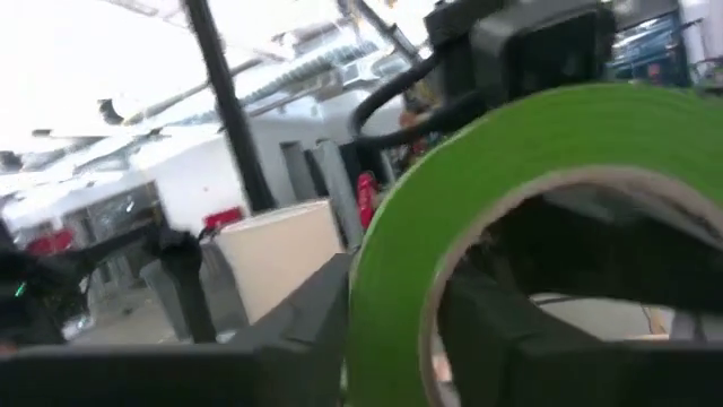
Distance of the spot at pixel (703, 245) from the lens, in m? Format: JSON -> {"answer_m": 0.091}
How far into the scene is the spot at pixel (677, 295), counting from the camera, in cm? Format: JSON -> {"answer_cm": 10.1}
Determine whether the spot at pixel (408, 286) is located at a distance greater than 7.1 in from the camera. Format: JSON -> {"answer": false}
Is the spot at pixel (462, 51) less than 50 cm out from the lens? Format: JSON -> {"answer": true}
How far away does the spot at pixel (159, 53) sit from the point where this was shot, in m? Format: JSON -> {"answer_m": 4.159}
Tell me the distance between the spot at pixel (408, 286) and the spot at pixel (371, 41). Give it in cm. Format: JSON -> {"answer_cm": 541.5}
